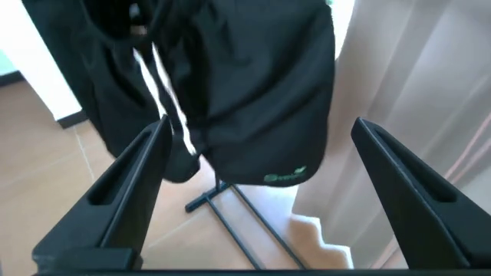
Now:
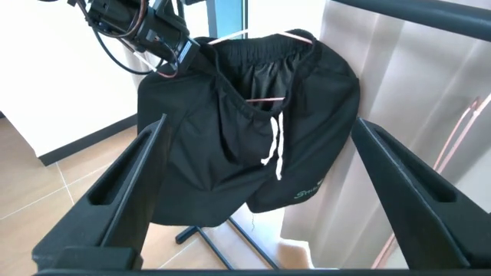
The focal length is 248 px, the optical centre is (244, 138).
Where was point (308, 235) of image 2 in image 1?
[321, 212]
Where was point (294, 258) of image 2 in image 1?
[304, 234]
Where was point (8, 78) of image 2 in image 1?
[25, 38]
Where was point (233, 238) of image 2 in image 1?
[242, 211]
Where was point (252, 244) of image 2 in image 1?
[261, 218]
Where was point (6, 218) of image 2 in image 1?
[27, 177]
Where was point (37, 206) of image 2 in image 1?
[55, 167]
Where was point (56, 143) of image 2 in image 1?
[73, 108]
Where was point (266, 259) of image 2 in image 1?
[275, 234]
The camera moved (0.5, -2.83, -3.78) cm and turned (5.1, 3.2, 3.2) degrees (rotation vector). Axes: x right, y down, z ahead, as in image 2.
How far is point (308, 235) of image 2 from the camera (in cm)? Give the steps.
In image 1: (321, 212)
Lens distortion: small
Corrected for the turn = (321, 212) rotated by (-5.1, -3.2, -3.2) degrees = (313, 231)
Shift in x = 313 - 308 = 5 px, too small to triangulate
Depth by eye: about 115.1 cm
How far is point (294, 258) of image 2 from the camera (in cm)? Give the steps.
In image 1: (304, 234)
Lens distortion: small
Corrected for the turn = (304, 234) rotated by (-5.1, -3.2, -3.2) degrees = (298, 256)
Shift in x = 298 - 294 = 4 px, too small to triangulate
Depth by eye: about 118.3 cm
